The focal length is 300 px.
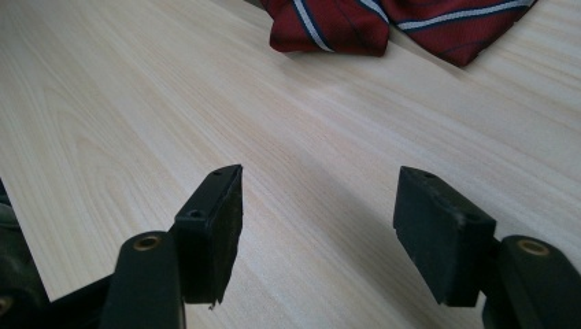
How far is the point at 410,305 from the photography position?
12.3 cm

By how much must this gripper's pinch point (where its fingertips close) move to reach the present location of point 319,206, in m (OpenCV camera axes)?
(0.006, 0.015, 0.037)

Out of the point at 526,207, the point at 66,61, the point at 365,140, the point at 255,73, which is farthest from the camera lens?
the point at 66,61

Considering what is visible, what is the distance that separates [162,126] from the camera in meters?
0.201

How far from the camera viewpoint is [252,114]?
0.594 ft

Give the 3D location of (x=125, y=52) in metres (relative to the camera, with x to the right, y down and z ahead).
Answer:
(-0.134, -0.091, 0.241)

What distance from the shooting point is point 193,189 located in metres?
0.176

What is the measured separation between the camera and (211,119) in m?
0.190

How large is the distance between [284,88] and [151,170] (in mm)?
100

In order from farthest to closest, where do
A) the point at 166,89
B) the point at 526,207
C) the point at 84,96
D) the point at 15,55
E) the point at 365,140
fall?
the point at 15,55, the point at 84,96, the point at 166,89, the point at 365,140, the point at 526,207

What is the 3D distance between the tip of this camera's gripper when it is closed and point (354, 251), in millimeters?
47

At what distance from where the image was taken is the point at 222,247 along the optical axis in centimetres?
7.8

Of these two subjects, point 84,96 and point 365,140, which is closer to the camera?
point 365,140

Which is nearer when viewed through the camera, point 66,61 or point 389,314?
point 389,314

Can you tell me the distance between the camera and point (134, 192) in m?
0.189

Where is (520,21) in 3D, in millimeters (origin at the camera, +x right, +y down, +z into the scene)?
(116, -72, 149)

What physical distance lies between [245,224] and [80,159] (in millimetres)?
146

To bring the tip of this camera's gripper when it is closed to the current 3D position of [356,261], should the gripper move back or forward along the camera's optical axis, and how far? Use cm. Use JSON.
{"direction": "forward", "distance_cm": 2.3}

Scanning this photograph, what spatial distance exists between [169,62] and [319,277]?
184 mm

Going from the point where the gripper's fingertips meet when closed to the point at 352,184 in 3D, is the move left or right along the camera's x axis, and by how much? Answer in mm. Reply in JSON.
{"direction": "right", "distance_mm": 22}

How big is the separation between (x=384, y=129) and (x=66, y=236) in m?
0.211

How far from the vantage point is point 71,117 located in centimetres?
23.5

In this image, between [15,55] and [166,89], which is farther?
[15,55]

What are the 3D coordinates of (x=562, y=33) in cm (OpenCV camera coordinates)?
(12.9, -6.2, 14.0)

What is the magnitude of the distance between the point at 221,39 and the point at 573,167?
20.9 cm

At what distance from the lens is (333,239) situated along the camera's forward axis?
142mm

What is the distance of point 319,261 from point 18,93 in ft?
1.031
